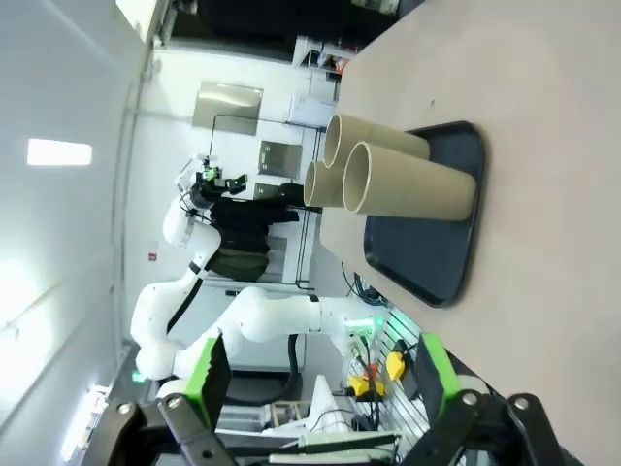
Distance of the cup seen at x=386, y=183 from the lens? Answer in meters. Close to 0.375m.
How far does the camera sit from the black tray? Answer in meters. 0.534m or so.
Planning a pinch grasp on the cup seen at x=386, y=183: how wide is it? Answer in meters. I'd estimate 0.072m.
